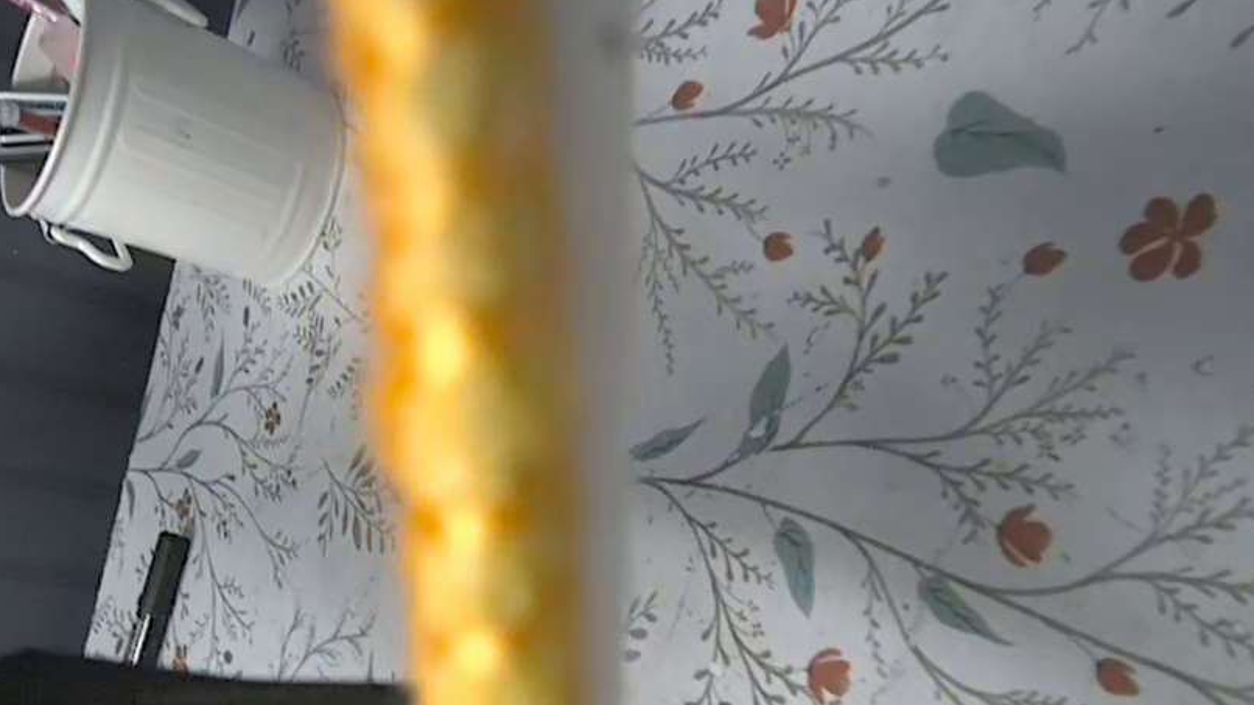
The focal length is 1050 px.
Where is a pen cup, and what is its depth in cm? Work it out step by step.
Pixel: (198, 159)
Edge pixels: (13, 73), (320, 232)
Size in pixels = sqrt((320 - 13)**2 + (232 - 73)**2) = 346 px
True size ~ 14.7 cm
Depth = focal length * true size / size in pixels = 1050 * 14.7 / 346 = 44.6 cm
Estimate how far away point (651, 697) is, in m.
0.284
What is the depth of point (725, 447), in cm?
27.6
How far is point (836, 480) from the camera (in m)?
0.250
